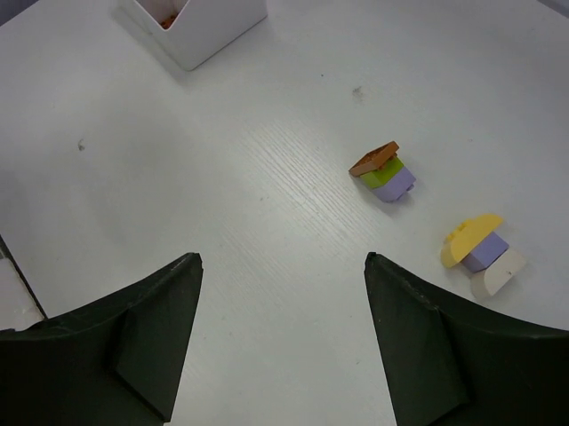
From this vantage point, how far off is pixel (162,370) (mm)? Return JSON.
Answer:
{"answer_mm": 106}
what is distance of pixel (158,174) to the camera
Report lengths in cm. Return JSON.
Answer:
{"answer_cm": 41.9}
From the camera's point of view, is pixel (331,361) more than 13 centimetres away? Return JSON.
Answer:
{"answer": true}
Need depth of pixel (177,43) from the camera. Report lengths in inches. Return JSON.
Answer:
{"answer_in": 16.4}
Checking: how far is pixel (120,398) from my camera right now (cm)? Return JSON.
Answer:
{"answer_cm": 8.0}
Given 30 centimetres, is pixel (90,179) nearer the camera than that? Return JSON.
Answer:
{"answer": false}
